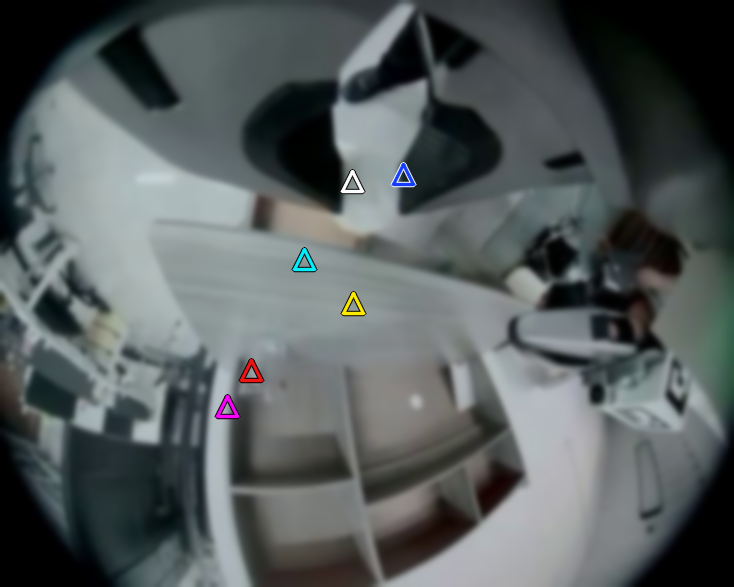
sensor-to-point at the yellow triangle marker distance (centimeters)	26.7
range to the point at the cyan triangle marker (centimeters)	19.2
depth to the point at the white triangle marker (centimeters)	9.7
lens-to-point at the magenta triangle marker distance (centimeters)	26.4
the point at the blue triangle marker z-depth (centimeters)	9.5
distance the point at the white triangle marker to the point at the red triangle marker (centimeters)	29.3
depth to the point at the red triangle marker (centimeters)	23.5
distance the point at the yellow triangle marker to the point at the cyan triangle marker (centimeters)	10.7
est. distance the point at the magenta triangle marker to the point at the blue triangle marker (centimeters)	46.4
